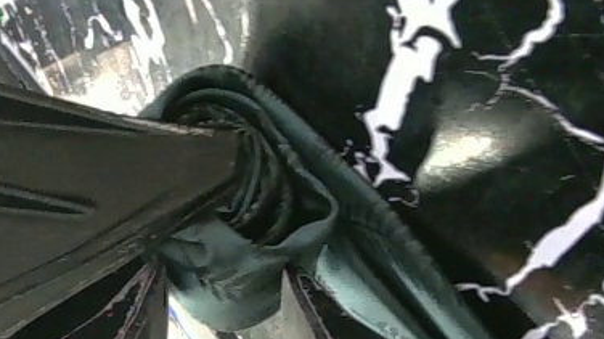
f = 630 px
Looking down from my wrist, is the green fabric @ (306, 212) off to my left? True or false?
False
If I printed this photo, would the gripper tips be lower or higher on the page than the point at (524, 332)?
Higher
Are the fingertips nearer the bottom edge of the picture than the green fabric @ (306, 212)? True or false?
True
